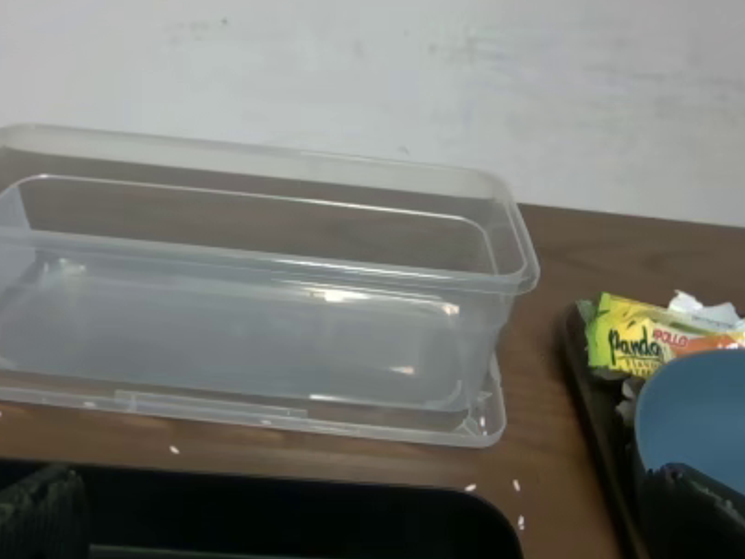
Fingertips to the snack wrapper at x=640, y=333: how far, in metres? Roughly is fine.
0.30
What's the approach-axis offset to the black tray at x=209, y=543 from the fingertips, in metres? Roughly is fine.
0.11
In which direction and by how much should the end effector translate sideways to align with the black tray at x=209, y=543, in metres? Roughly is fine. Use signs: + is left.
+0.07
From what the wrist cam shows, up or down to be dead-on the black tray at x=209, y=543?
down
